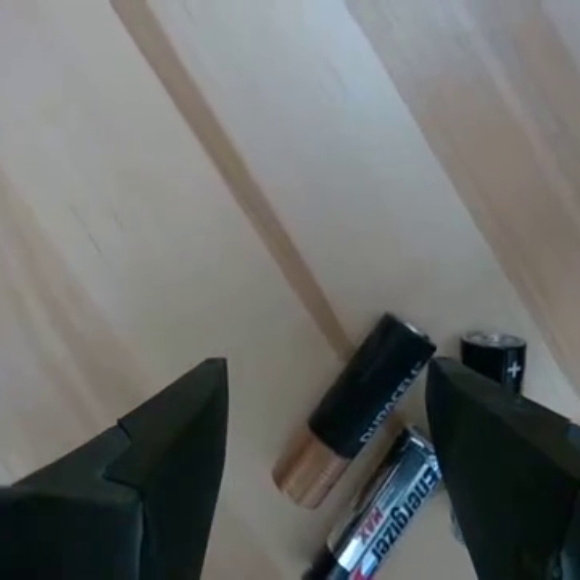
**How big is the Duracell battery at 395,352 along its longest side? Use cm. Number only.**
5.2

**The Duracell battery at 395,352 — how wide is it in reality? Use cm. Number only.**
1.4

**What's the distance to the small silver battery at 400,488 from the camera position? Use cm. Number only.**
12.4

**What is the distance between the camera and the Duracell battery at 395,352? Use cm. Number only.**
11.7

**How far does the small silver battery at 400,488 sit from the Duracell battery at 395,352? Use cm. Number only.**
3.5

